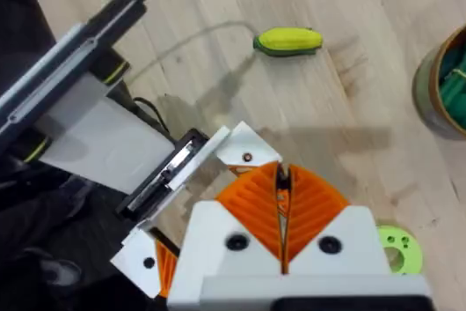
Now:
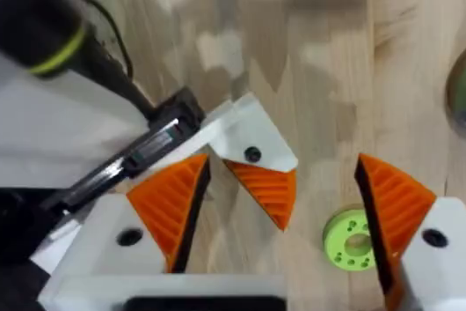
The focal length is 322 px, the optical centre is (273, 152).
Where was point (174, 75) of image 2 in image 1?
hidden
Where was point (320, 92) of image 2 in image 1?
[313, 131]
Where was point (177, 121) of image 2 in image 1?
[191, 141]
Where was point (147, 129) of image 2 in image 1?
[174, 148]
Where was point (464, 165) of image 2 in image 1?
[462, 162]
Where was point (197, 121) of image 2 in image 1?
[206, 143]
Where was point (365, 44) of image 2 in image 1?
[336, 88]
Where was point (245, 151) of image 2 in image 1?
[242, 158]
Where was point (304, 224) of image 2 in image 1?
hidden
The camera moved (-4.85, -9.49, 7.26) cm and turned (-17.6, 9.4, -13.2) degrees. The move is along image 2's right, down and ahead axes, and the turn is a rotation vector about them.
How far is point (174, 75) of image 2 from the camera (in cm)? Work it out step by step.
In image 1: hidden, so can't triangulate
Depth ≈ 35.6 cm
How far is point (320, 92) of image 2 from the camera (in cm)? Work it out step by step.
In image 1: (313, 131)
Lens distortion: small
Without the rotation = (313, 131) rotated by (17.6, -9.4, 13.2) degrees = (277, 32)
Parallax in y = 32 - 92 = -60 px
Pixels from centre = 32 - 152 = -120 px
Depth = (focal length * move down - pixels from centre * move ahead) / parallax = (322 * (-9.49) - (-120) * 7.26) / (-60) = (-3055.78 - (-871.2)) / (-60) = -2184.58 / (-60) = 36.4 cm
